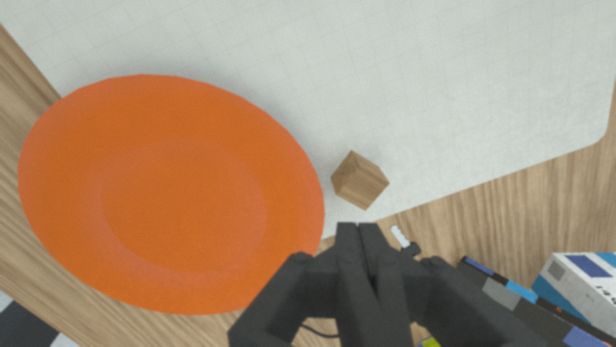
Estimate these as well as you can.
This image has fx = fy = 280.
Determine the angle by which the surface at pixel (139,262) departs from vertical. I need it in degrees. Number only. 73
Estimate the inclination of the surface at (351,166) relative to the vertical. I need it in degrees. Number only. 1
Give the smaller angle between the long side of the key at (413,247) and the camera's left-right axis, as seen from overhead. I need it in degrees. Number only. 55
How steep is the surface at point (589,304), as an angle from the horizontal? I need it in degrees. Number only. 90
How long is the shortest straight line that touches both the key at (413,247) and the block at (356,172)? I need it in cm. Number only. 6
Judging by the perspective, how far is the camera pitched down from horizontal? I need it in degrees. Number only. 62
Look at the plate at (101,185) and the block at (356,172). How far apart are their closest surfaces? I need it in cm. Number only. 1
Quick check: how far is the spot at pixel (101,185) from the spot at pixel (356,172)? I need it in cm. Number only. 20
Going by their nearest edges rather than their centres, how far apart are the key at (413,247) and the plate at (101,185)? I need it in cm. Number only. 7
